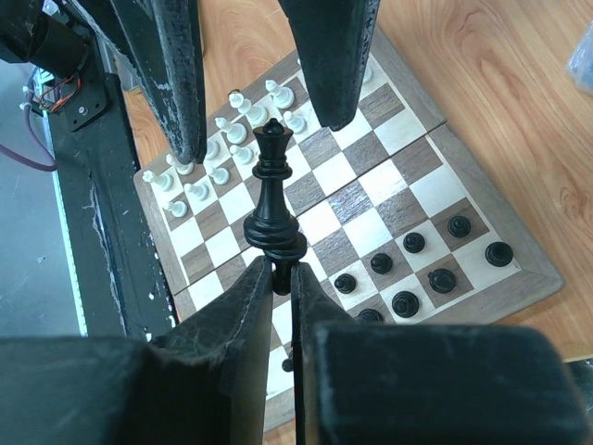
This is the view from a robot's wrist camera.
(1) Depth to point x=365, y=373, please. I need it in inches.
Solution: It's roughly 1.3 in from the lens.
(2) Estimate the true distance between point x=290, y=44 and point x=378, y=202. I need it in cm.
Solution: That's roughly 20.1 cm.
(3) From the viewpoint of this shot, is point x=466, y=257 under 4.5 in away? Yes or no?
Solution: No
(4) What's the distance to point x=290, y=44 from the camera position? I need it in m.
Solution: Its depth is about 0.405 m.
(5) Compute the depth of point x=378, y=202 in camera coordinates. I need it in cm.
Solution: It's about 31.6 cm away.
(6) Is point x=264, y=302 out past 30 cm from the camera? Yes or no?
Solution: No
